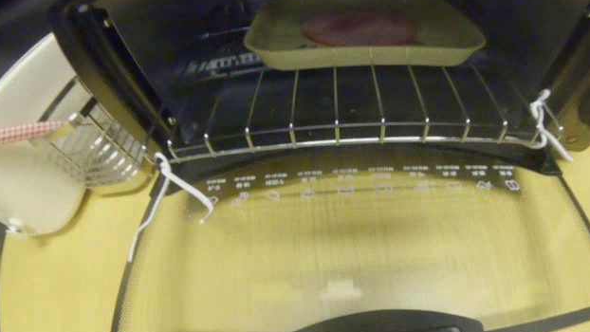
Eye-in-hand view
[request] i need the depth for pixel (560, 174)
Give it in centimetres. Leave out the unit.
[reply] 17.9
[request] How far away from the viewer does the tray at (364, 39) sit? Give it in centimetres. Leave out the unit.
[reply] 20.2
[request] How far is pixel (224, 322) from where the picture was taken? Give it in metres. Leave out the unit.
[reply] 0.165
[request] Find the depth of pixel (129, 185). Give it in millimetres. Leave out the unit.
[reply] 239
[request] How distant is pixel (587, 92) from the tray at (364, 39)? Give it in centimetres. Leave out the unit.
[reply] 15.8
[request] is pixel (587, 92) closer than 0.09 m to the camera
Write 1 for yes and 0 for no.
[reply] 0
